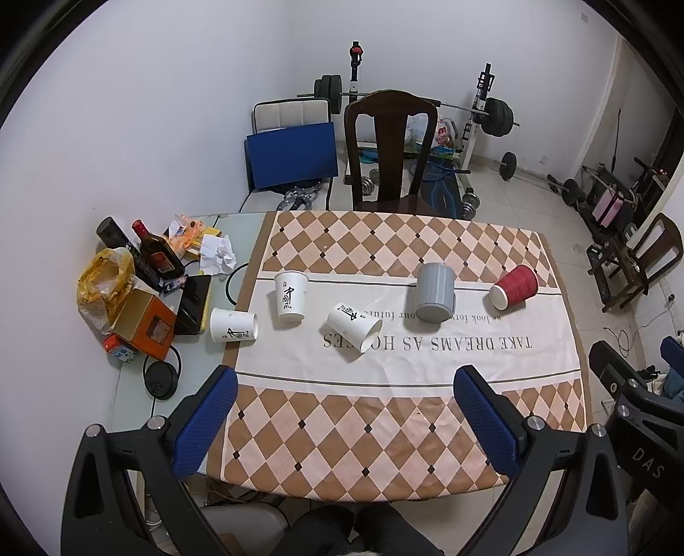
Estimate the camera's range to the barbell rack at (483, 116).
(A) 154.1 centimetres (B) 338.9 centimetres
(A) 154.1 centimetres
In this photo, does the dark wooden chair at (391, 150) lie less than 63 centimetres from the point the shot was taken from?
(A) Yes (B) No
(B) No
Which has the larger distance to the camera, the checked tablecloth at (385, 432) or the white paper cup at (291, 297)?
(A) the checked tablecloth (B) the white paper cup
(B) the white paper cup
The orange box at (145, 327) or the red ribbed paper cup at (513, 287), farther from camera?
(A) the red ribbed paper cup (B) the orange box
(A) the red ribbed paper cup
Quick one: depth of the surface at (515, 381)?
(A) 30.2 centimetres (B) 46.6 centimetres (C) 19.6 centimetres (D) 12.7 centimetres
(B) 46.6 centimetres
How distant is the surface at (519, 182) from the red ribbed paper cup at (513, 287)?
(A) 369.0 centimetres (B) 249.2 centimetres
(B) 249.2 centimetres
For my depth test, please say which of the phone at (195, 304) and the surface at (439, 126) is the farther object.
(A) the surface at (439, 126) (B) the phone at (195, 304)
(A) the surface at (439, 126)
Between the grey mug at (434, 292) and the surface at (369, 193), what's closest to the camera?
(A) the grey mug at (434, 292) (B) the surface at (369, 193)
(A) the grey mug at (434, 292)
